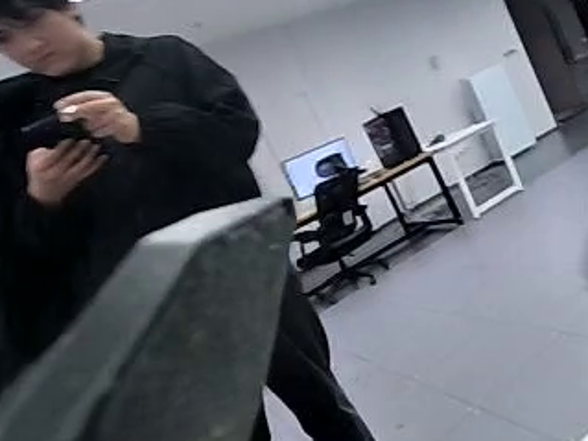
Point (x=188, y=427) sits 7.7 centimeters from the camera.
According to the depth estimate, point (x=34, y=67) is 117.6 centimeters from the camera.
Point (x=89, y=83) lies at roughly 118.1 centimeters from the camera.
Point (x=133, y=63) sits 119.9 centimeters from the camera.
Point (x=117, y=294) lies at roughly 7.3 centimeters from the camera.
